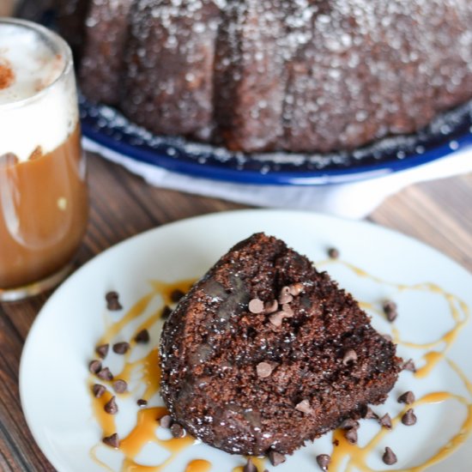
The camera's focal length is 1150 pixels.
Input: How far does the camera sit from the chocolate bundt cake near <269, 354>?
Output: 46.9 cm
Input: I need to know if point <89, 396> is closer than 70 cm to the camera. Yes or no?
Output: Yes
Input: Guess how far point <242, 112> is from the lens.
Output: 58.9 cm
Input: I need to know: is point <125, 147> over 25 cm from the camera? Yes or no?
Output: Yes
